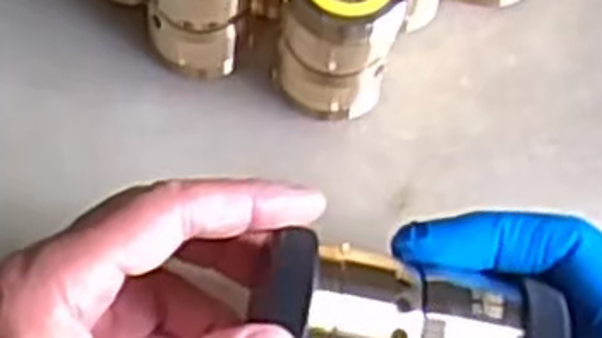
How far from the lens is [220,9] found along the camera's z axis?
0.388 meters

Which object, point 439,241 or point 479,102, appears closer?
point 439,241

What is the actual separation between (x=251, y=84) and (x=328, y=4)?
0.238 feet

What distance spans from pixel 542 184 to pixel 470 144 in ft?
0.094

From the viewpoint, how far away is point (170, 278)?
0.360 metres

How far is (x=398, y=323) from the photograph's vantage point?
32.5cm

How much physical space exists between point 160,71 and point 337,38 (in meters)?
0.081

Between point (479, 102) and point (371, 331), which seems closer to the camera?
point (371, 331)

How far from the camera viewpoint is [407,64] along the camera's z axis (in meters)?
0.435

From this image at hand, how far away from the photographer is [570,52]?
0.443m

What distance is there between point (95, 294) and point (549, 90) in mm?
211

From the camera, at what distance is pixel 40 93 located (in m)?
0.419

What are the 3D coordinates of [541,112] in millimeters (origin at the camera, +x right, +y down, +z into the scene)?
(89, -22, 432)

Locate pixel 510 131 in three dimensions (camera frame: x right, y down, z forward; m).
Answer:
(0.077, -0.014, 0.428)

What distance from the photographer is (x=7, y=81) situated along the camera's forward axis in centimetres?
41.8

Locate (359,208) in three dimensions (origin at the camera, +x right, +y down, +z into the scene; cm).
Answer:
(2.1, 1.4, 40.9)

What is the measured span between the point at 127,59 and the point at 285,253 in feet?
0.453

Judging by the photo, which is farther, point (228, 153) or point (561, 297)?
point (228, 153)

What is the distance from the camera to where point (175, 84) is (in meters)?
0.427

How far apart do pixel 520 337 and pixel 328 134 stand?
0.402ft

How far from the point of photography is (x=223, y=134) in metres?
0.418
